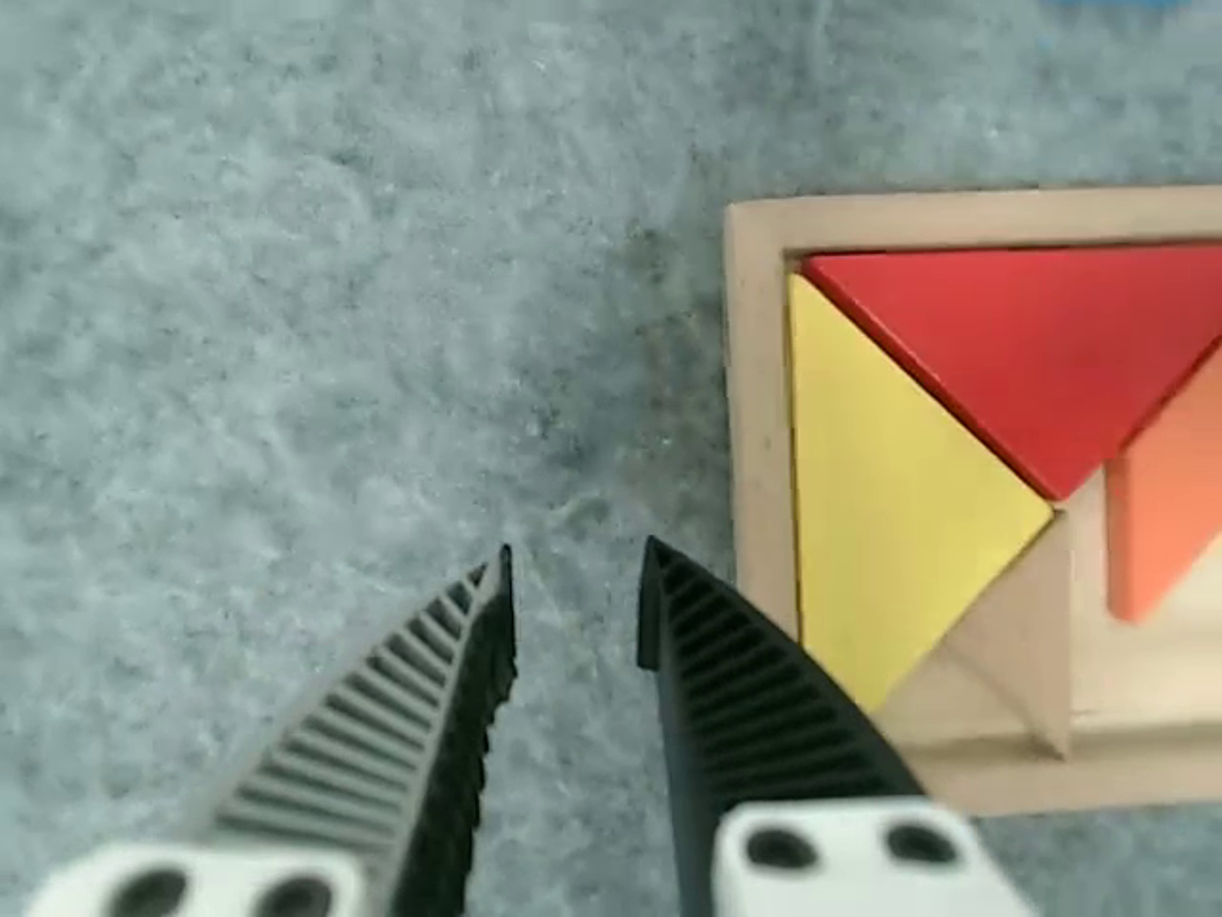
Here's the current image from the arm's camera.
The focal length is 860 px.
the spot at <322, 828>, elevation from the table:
9.3cm
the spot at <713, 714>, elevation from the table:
7.7cm
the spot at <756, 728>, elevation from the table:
8.0cm
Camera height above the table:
17.3cm
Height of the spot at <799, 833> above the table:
9.7cm
